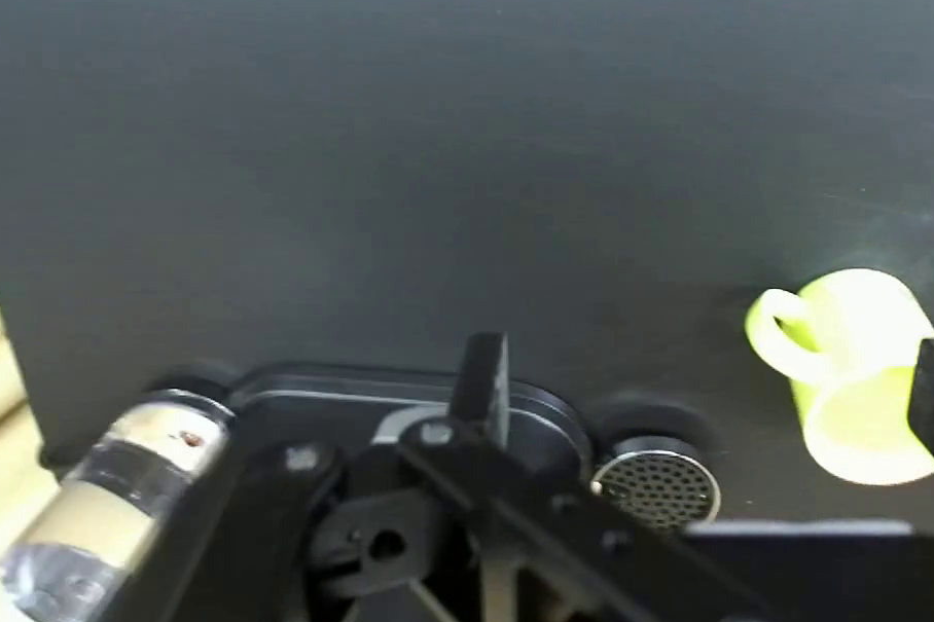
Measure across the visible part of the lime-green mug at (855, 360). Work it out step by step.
True span: about 12.5 cm
Edges: (813, 282), (919, 478)
Apparent span = sqrt((919 - 813)^2 + (478 - 282)^2) = 223 px
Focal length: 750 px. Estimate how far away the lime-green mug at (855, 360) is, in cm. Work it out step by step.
Depth = focal length * true span / apparent span = 750 * 12.5 / 223 = 42.0 cm
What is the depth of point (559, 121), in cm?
42.9
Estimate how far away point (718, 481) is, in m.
0.56
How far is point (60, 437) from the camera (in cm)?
59.5
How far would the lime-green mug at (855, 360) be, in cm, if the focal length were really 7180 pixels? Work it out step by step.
Depth = focal length * true span / apparent span = 7180 * 12.5 / 223 = 402.5 cm
